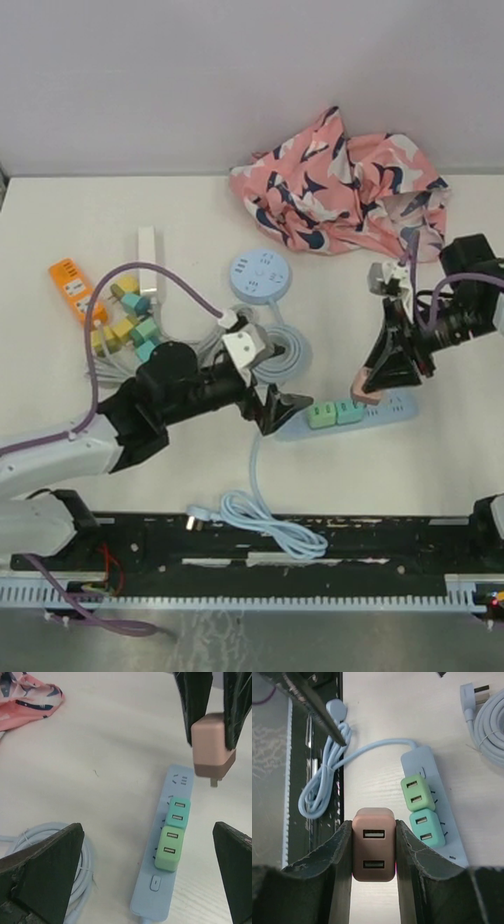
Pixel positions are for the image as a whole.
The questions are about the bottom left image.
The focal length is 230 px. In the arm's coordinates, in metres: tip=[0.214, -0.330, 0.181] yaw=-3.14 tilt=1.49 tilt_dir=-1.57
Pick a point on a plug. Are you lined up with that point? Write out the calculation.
Plug: at (212, 742)
Going straight down, the gripper lands at: (144, 884)
Error right in the picture ≈ 0.048 m
Error up in the picture ≈ 0.063 m
Picture right, in the arm's axes = (cos(yaw), sin(yaw)) = (cos(-3.14), sin(-3.14)) = (-1.000, -0.002)
Picture up, in the arm's axes = (-sin(yaw), cos(yaw)) = (0.002, -1.000)
Move = error right × picture right + error up × picture up = 0.048 × (-1.000, -0.002) + 0.063 × (0.002, -1.000) = (-0.048, -0.063) m
New position = tip + move = (0.214, -0.330) + (-0.048, -0.063) = (0.166, -0.393) m
Length of the move = √((-0.048)² + (-0.063)²) = 0.079 m
Lined up (within 0.02 m)? 0.079 ≥ 0.02, so no
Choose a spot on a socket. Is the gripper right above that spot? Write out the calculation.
Socket: at (180, 781)
Going straight down, the gripper lands at: (144, 884)
Error right in the picture ≈ 0.054 m
Error up in the picture ≈ 0.155 m
Picture right, in the arm's axes = (cos(yaw), sin(yaw)) = (cos(-3.14), sin(-3.14)) = (-1.000, -0.002)
Picture up, in the arm's axes = (-sin(yaw), cos(yaw)) = (0.002, -1.000)
Move = error right × picture right + error up × picture up = 0.054 × (-1.000, -0.002) + 0.155 × (0.002, -1.000) = (-0.054, -0.155) m
New position = tip + move = (0.214, -0.330) + (-0.054, -0.155) = (0.160, -0.485) m
Length of the move = √((-0.054)² + (-0.155)²) = 0.164 m
Lined up (within 0.02 m)? 0.164 ≥ 0.02, so no
